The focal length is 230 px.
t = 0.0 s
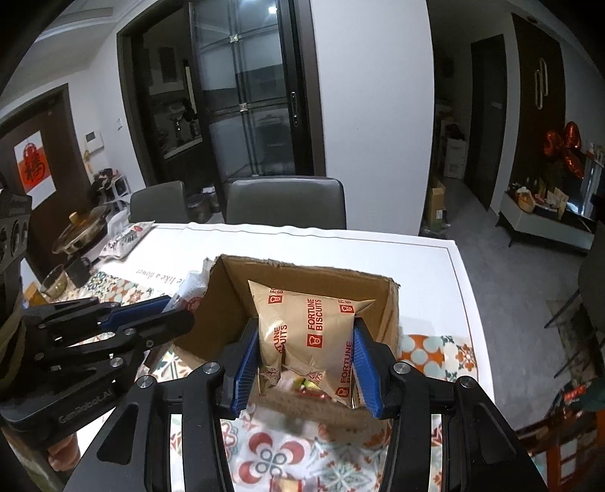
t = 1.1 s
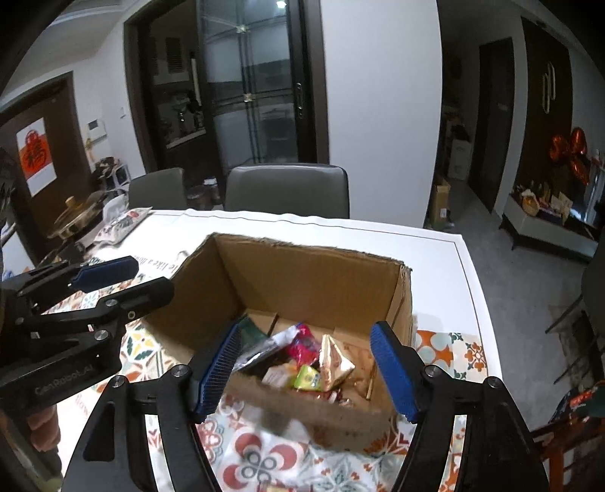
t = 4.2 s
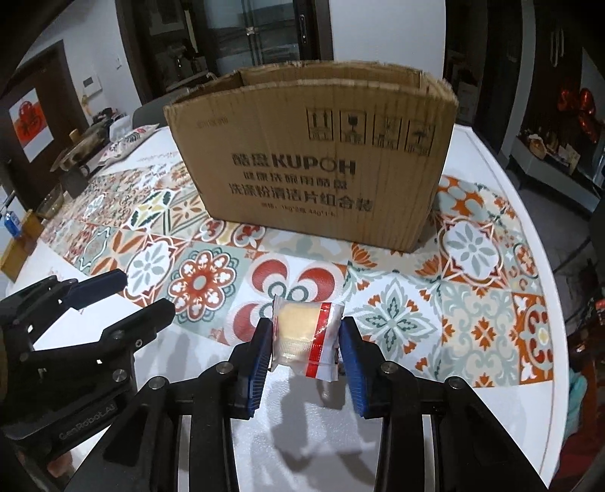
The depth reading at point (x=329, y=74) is 20.4 centimeters.
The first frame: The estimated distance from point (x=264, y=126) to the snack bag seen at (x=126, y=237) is 105.3 centimeters.
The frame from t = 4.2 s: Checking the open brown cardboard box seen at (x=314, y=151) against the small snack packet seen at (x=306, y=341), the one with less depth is the small snack packet.
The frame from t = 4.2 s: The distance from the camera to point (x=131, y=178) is 41.3 centimeters.
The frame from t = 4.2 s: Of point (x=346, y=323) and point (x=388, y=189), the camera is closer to point (x=346, y=323).
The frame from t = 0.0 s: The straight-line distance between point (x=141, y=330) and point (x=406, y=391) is 12.8 centimeters.
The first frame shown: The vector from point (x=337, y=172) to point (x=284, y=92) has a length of 58.2 centimeters.
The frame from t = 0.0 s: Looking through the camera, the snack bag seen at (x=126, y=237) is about 63.0 centimeters away.
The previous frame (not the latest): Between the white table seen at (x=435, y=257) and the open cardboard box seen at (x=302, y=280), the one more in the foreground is the open cardboard box.
